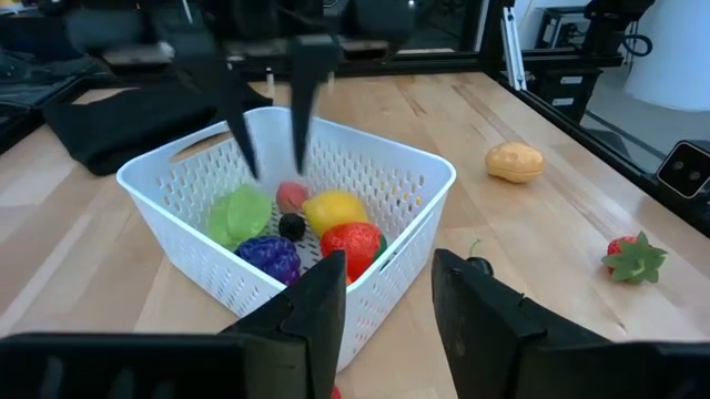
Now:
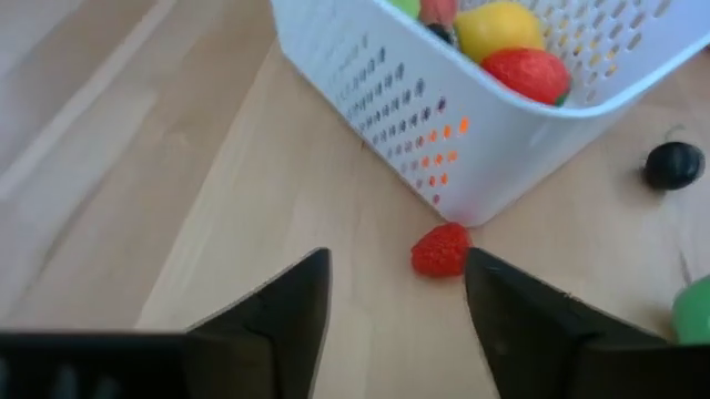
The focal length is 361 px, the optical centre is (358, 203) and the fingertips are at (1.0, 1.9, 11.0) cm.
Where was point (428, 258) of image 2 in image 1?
out of view
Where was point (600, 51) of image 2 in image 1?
[406, 190]
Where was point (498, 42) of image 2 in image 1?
[332, 220]
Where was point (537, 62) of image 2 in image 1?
[354, 234]
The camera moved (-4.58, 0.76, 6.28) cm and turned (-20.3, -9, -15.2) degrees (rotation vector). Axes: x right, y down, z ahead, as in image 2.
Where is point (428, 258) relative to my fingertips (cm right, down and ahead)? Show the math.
In image 1: out of view, so can't triangulate
Depth by eye ≈ 15.3 cm
Right of the camera = (x - centre x) * depth / focal length = (428 - 358) * 15.3 / 361 = 3.0 cm
Down from the camera = (y - centre y) * depth / focal length = (258 - 203) * 15.3 / 361 = 2.3 cm
From the fingertips = (right, down, depth) - fingertips = (3.0, 2.3, 15.3) - (1.0, 1.9, 11.0) = (2.0, 0.4, 4.3) cm
Is that point where the fingertips would close? no
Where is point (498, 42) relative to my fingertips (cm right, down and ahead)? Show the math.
In image 1: (332, 220)
Lens distortion: small
Without the rotation = (332, 220) rotated by (20.3, 9, 15.2) degrees = (403, 90)
Parallax in x = 403 - 498 = -95 px
Pixels from centre = 403 - 358 = 45 px
Depth = (focal length * move right - pixels from centre * move ahead) / parallax = (361 * (-4.58) - 45 * 6.28) / (-95) = (-1653.38 - 282.6) / (-95) = -1935.98 / (-95) = 20.4 cm
Right of the camera ≈ 8.0 cm
Down from the camera ≈ -9.2 cm
From the fingertips = (right, down, depth) - fingertips = (8.0, -9.2, 20.4) - (1.0, 1.9, 11.0) = (7.0, -11.1, 9.4) cm
Is that point where the fingertips would close? no
